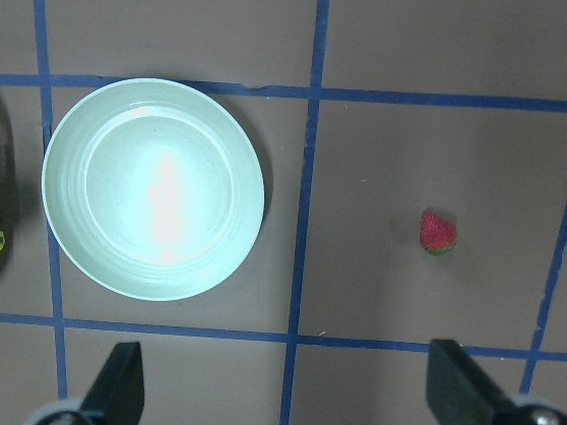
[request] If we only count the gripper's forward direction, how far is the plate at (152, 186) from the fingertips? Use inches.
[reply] 11.1 inches
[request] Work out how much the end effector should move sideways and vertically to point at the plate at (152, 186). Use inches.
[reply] 4.2 inches to the left, 1.0 inches up
